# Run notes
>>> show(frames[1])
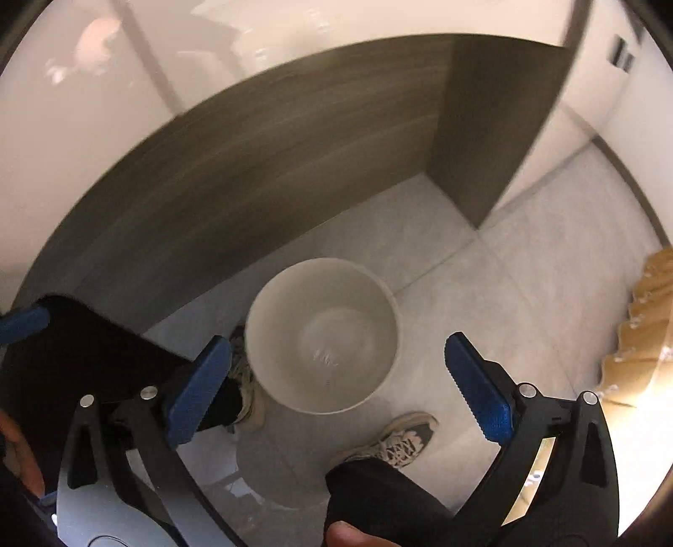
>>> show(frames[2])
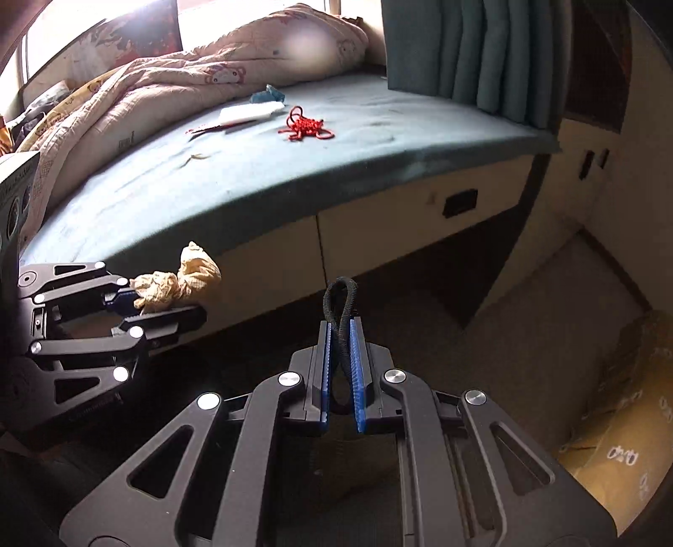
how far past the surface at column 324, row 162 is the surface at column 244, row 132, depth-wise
9.3 centimetres.
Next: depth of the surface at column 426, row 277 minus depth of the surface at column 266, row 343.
18.4 centimetres.
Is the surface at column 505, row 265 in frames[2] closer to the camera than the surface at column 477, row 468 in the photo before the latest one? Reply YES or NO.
NO.
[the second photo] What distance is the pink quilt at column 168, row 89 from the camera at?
40.5 centimetres.
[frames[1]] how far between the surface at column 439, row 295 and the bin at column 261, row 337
45.7 centimetres.
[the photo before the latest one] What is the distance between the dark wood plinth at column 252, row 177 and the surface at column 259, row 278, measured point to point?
31.6 centimetres.
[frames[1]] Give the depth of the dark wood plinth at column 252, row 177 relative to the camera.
46.6 centimetres.
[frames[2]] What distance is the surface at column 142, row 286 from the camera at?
12.0 centimetres.
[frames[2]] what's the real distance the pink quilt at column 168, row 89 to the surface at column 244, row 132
36.5 centimetres.
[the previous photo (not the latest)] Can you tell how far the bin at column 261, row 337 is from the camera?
43.1 centimetres.
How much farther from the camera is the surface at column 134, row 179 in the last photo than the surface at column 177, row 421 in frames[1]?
21.1 centimetres.
